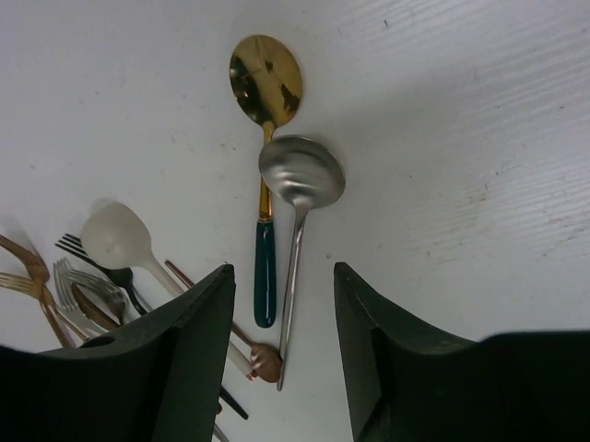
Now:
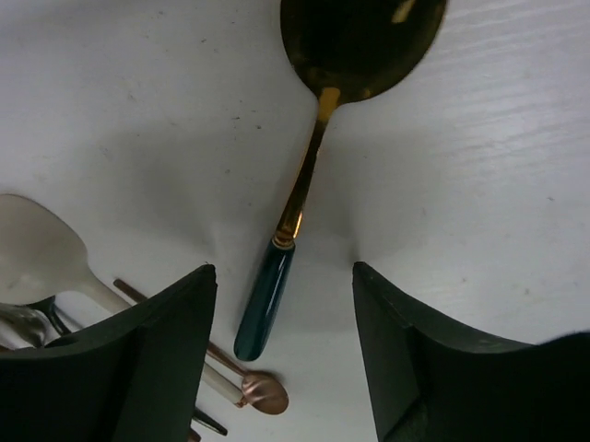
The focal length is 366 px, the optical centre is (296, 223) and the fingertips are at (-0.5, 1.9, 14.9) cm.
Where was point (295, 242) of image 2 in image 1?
[271, 220]
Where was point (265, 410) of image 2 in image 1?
[265, 377]
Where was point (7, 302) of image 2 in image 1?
[104, 267]
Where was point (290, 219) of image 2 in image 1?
[264, 204]
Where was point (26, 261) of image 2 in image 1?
[116, 239]
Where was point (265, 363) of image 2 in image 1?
[267, 333]
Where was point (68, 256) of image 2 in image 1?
[140, 241]
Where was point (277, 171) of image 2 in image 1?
[249, 174]
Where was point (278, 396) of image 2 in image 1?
[270, 360]
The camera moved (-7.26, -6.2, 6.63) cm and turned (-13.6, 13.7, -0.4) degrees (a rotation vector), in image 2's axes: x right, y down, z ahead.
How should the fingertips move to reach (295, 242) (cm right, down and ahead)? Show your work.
In image 1: (271, 220)
Lens distortion: small
Without the rotation = (271, 220) rotated by (13.6, -13.7, 0.4) degrees = (177, 128)
Parallax in x = 177 - 295 = -118 px
Pixels from centre = 177 - 296 = -119 px
Depth = (focal length * move right - pixels from centre * move ahead) / parallax = (366 * (-7.26) - (-119) * 6.63) / (-118) = (-2657.16 - (-788.97)) / (-118) = -1868.19 / (-118) = 15.8 cm
Right of the camera = (x - centre x) * depth / focal length = (295 - 296) * 15.8 / 366 = 0.0 cm
Down from the camera = (y - centre y) * depth / focal length = (242 - 223) * 15.8 / 366 = 0.8 cm
From the fingertips = (right, down, depth) - fingertips = (0.0, 0.8, 15.8) - (-0.5, 1.9, 14.9) = (0.5, -1.1, 0.9) cm
If I closed now, would that point be between the fingertips? maybe
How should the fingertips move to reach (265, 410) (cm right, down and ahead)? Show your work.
In image 1: (265, 377)
Lens distortion: small
Without the rotation = (265, 377) rotated by (13.6, -13.7, 0.4) degrees = (177, 286)
Parallax in y = 286 - 410 = -124 px
Pixels from centre = 286 - 223 = 63 px
Depth = (focal length * move down - pixels from centre * move ahead) / parallax = (366 * (-6.2) - 63 * 6.63) / (-124) = (-2269.2 - 417.69) / (-124) = -2686.89 / (-124) = 21.7 cm
Right of the camera = (x - centre x) * depth / focal length = (265 - 296) * 21.7 / 366 = -1.8 cm
Down from the camera = (y - centre y) * depth / focal length = (410 - 223) * 21.7 / 366 = 11.1 cm
From the fingertips = (right, down, depth) - fingertips = (-1.8, 11.1, 21.7) - (-0.5, 1.9, 14.9) = (-1.3, 9.2, 6.8) cm
If I closed now, would that point be between the fingertips? no
